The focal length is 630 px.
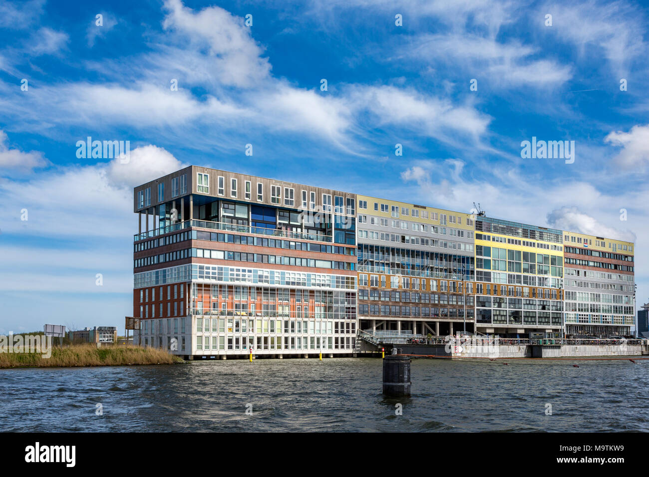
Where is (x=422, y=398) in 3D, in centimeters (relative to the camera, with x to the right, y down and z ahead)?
(607, 992, 3881)

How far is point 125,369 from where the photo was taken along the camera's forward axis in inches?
2574

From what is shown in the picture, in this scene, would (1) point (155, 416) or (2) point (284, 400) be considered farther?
(2) point (284, 400)

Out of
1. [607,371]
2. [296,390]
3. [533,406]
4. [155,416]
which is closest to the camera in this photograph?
[155,416]

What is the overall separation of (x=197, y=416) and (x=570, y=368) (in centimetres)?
6168

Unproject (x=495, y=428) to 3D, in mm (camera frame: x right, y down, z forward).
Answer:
(7410, 8230, 27125)

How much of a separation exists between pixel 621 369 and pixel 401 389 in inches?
2052

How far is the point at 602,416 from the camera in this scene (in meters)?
32.4

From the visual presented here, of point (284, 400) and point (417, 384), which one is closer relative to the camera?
point (284, 400)

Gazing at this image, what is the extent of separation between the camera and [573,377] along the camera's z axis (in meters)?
61.6

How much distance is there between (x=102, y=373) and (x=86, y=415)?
99.5 feet

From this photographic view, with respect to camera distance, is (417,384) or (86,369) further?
(86,369)

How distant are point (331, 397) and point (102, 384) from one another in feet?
61.7

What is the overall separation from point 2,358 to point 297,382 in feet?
107

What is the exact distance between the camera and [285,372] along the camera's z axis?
66188 millimetres

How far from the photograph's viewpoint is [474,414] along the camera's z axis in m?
32.1

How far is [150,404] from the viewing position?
35.1 meters

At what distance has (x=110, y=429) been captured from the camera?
85.4 feet

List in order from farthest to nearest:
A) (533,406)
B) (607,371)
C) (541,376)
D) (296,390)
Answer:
1. (607,371)
2. (541,376)
3. (296,390)
4. (533,406)

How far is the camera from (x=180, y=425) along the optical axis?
2712 centimetres

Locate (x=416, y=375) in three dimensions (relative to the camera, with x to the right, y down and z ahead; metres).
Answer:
(8.88, 13.22, 60.53)

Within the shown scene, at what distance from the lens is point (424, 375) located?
197 ft

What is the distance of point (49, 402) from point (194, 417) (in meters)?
11.0
